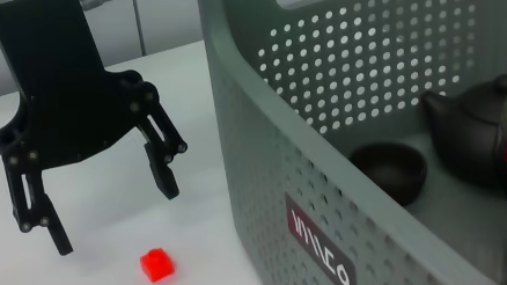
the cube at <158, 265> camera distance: 43 centimeters.
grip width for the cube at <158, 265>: 2 centimeters.
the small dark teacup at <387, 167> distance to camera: 46 centimeters.
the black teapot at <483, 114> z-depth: 45 centimeters.
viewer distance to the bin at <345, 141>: 49 centimeters.
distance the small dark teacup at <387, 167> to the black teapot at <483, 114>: 7 centimeters.
